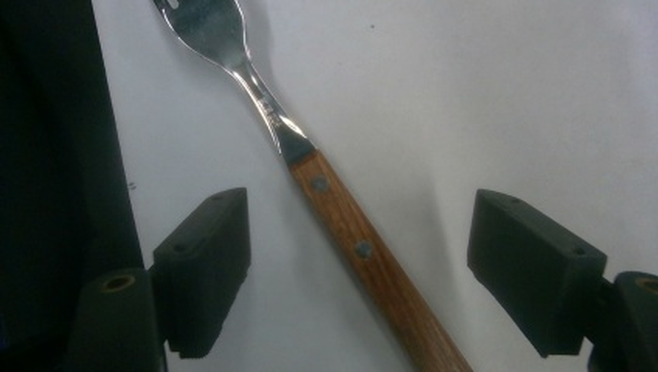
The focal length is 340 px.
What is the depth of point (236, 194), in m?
0.093
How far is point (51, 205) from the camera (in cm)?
12.8
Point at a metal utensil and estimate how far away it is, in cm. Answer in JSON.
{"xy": [207, 20], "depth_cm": 12.3}
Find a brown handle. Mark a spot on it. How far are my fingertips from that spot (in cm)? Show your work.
Where the fingertips would meet: pixel (355, 205), depth ≈ 11.2 cm
Brown handle: pixel (435, 354), depth ≈ 11.0 cm
Ahead = object depth − fingertip depth = 11.0 − 11.2 = -0.2 cm
Right of the fingertips ≈ 2.6 cm
Down from the fingertips ≈ 4.9 cm
Straight-line distance = √(ahead² + right² + down²) = √((-0.2)² + 2.6² + 4.9²) = 5.6 cm
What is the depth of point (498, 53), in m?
0.127
